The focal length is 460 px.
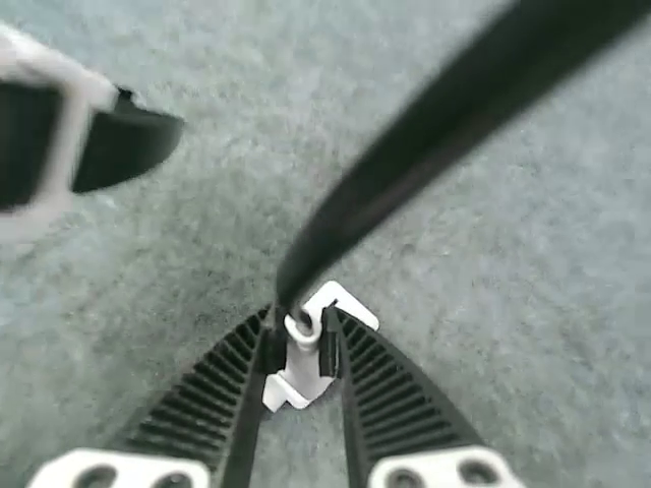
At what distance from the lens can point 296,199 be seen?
246 mm

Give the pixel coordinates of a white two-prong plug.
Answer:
(303,368)

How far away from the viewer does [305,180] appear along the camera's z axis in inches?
9.90

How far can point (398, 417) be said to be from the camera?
89mm

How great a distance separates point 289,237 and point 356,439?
0.503 feet

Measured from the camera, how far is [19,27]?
0.917ft

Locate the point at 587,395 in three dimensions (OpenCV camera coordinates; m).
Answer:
(0.121, 0.071, 0.209)

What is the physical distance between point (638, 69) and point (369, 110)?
0.589 feet

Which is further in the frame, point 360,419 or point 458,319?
point 458,319

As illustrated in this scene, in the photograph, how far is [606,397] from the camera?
0.688ft

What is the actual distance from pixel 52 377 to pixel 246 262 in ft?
0.310

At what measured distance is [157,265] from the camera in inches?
8.69

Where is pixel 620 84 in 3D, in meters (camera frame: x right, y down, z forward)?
(0.188, -0.096, 0.289)

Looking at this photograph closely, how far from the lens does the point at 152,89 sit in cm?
27.0

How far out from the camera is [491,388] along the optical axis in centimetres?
20.7

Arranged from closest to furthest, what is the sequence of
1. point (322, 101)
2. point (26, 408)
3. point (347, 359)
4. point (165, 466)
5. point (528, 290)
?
point (165, 466) < point (347, 359) < point (26, 408) < point (528, 290) < point (322, 101)

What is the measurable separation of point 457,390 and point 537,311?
57 mm

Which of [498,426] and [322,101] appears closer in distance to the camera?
[498,426]
